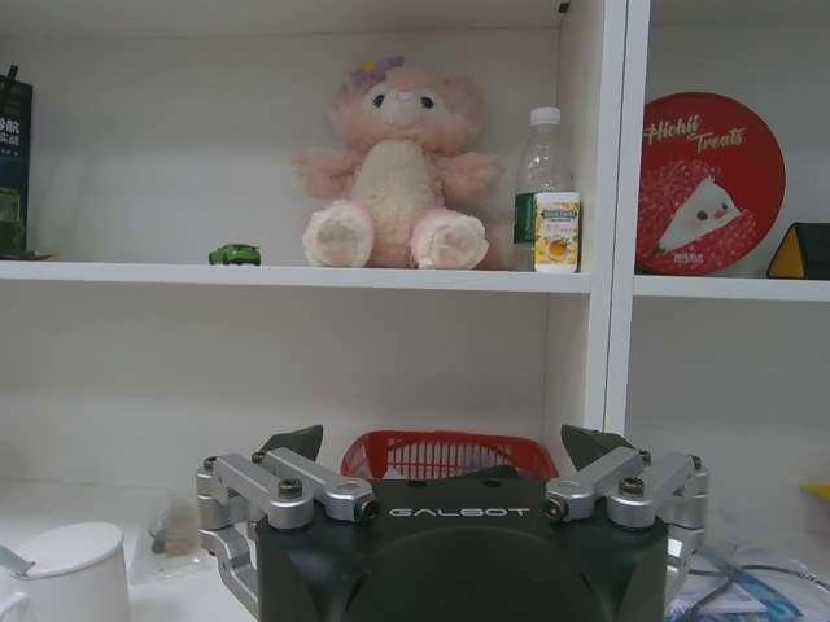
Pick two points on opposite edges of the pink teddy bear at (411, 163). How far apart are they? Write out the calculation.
True size: about 24.2 cm
Edges: (295, 161), (498, 165)
Size in pixels = sqrt((498 - 295)^2 + (165 - 161)^2) = 203 px
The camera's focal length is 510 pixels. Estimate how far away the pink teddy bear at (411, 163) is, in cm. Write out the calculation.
Distance from the camera = focal length * true size / size in pixels = 510 * 24.2 / 203 = 60.8 cm
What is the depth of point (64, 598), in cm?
41.7
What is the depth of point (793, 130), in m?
0.655
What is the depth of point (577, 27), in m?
0.563
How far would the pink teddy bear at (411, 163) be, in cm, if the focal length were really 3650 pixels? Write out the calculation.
Distance from the camera = focal length * true size / size in pixels = 3650 * 24.2 / 203 = 435.1 cm
